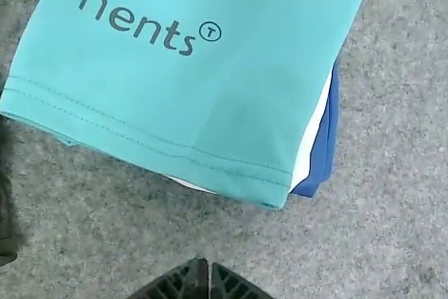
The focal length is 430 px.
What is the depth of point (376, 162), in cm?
30.1
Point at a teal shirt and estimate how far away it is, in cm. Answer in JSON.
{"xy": [209, 76], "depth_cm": 21.3}
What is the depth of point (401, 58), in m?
0.313
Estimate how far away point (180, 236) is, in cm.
26.0
